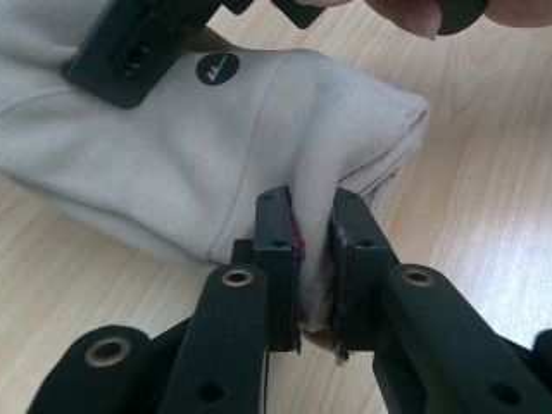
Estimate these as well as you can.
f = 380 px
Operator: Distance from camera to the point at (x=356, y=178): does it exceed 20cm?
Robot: No.
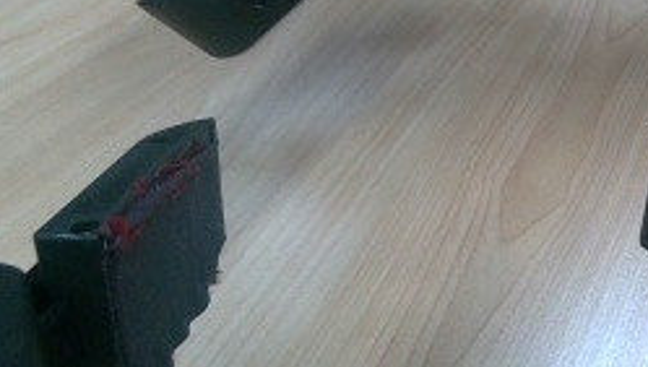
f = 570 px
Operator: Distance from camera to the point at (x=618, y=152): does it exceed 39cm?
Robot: No.
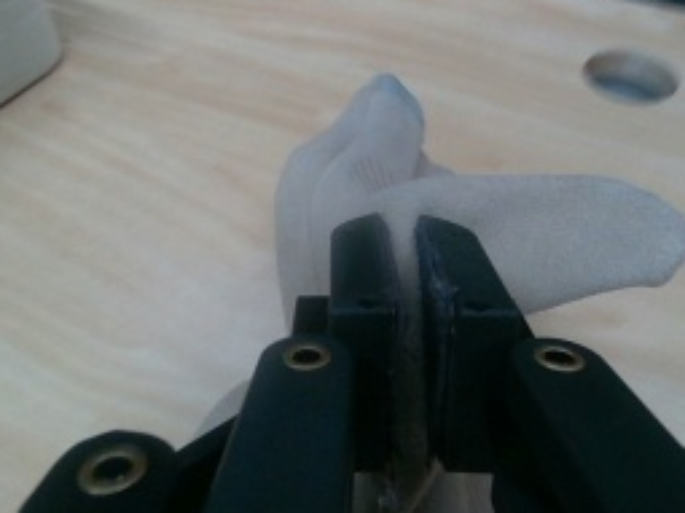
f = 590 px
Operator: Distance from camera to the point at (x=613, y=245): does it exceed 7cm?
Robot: Yes.
